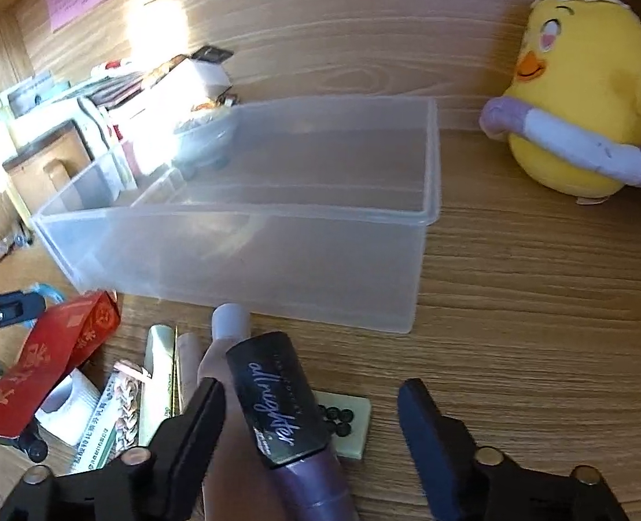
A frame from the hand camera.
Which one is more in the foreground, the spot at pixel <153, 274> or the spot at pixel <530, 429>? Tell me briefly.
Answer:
The spot at pixel <530, 429>, it seems.
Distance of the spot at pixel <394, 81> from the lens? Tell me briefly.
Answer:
It's roughly 13.5 in from the lens.
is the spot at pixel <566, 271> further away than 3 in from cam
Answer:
yes
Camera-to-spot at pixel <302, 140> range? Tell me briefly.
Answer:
Roughly 11.1 in.
